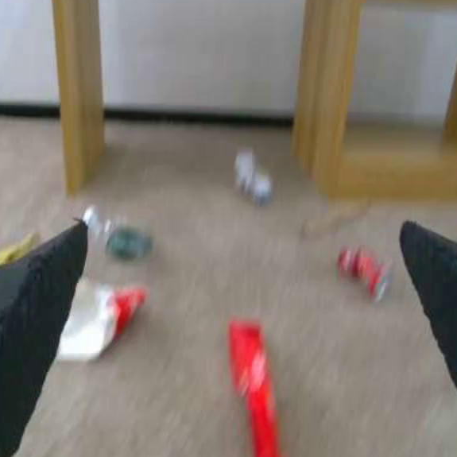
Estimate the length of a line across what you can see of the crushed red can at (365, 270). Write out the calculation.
Real size ≈ 10.5 cm
Edge pixels: (341, 251), (386, 287)
Apparent size = √((386 − 341)² + (287 − 251)²) = 58 px
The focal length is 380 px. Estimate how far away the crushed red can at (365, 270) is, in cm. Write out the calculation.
Depth = focal length × real size ÷ apparent size = 380 × 10.5 ÷ 58 = 68.8 cm
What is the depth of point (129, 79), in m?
1.480
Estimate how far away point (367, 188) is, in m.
1.008
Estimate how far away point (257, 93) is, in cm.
153.8
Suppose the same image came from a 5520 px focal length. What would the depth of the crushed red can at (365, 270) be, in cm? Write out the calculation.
Depth = focal length × real size ÷ apparent size = 5520 × 10.5 ÷ 58 = 999.3 cm
